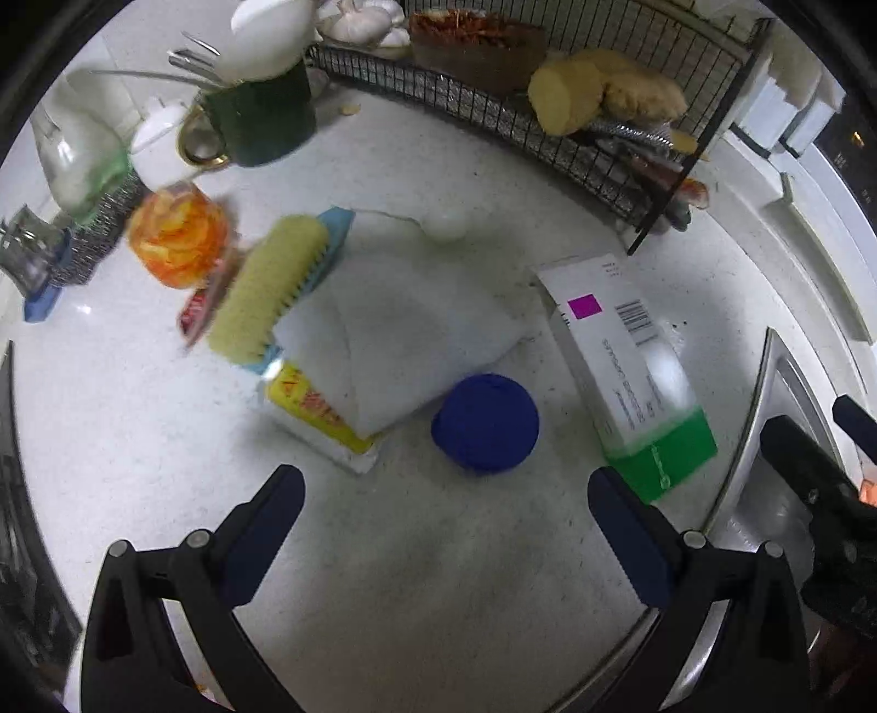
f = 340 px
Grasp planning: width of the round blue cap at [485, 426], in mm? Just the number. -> 39
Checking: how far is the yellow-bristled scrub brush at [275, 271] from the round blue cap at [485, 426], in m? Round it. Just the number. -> 0.11
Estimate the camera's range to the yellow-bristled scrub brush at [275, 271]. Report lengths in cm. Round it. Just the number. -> 13
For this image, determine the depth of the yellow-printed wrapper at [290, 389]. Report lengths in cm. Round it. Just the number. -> 13
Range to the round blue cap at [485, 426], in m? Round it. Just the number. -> 0.13
